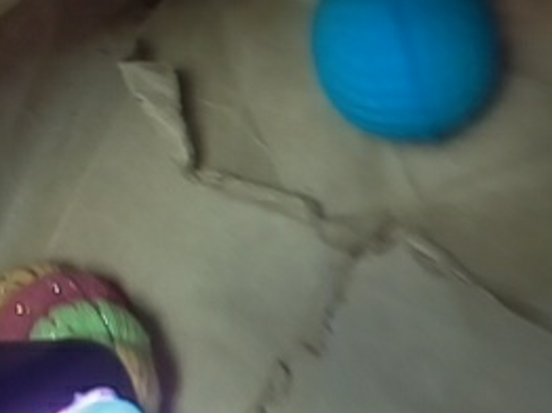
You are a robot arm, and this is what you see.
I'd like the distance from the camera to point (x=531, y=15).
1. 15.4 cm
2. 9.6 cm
1
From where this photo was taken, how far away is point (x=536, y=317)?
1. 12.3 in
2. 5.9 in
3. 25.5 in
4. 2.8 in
2
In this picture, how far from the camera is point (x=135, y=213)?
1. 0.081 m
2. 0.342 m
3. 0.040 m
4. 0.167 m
4
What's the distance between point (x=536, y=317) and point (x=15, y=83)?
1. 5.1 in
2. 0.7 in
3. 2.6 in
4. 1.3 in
1
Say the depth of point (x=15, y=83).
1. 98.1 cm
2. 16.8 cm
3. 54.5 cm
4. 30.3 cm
2
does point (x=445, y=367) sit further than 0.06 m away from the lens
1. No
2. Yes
2
